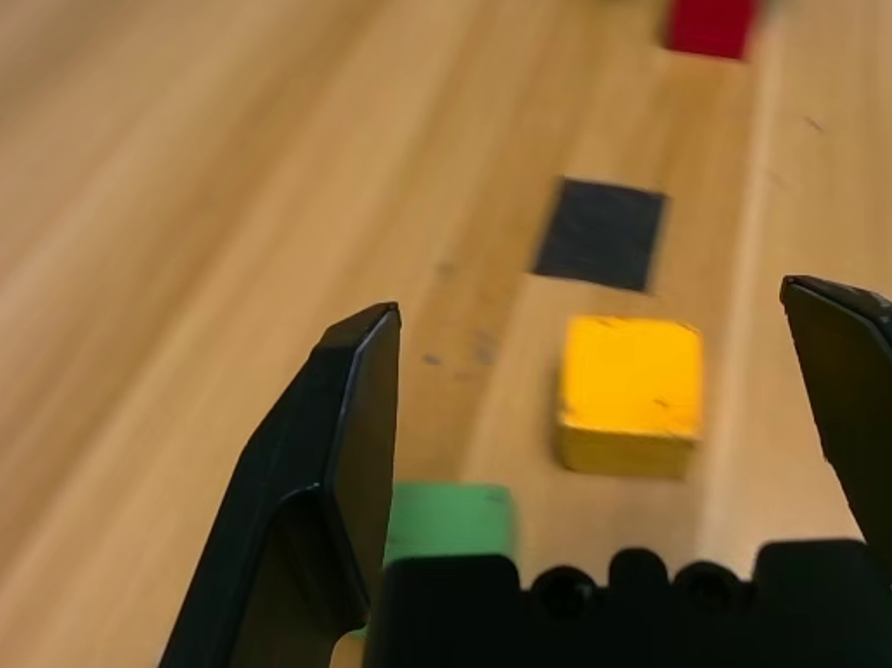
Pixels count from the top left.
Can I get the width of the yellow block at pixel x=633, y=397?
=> roughly 4.3 cm
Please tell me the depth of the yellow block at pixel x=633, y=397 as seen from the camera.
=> roughly 20.6 cm
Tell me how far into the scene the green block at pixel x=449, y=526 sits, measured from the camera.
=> roughly 18.7 cm
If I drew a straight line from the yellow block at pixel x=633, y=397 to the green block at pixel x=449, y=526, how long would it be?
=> roughly 6.5 cm
